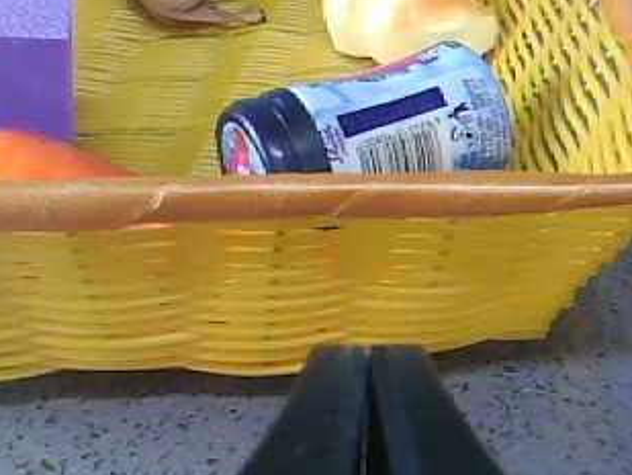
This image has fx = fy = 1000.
Tell me the distance between the camera and the surface at (64,154). Answer: approximately 28.1 centimetres
Tell me the distance between the camera and the surface at (250,324). Answer: approximately 24.0 centimetres
Tell me the distance between the camera and the surface at (105,263). Answer: approximately 22.1 centimetres
Tell me the distance between the camera and the surface at (183,48). Answer: approximately 46.5 centimetres
Tell me the distance between the camera and the surface at (536,269). Answer: approximately 22.5 centimetres
